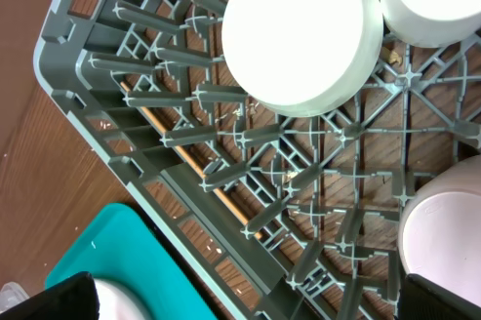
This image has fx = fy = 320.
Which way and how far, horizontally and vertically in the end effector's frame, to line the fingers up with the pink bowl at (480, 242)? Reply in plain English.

Go 13.2 centimeters to the right and 3.7 centimeters down.

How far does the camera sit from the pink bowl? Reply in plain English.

It's 17.7 centimeters away.

